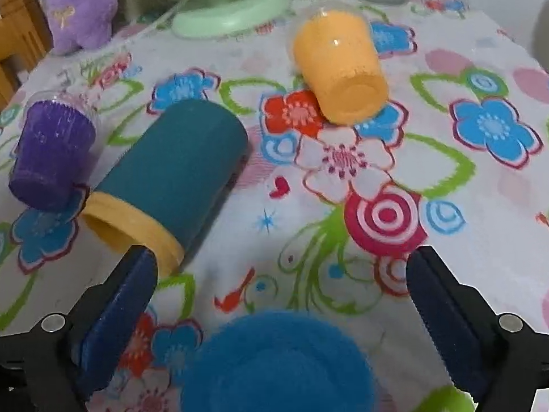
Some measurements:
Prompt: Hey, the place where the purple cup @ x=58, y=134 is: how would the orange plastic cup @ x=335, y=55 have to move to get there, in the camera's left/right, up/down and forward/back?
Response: 21.5 cm left, 5.7 cm down, 1.2 cm back

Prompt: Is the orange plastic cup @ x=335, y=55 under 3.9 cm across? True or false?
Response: false

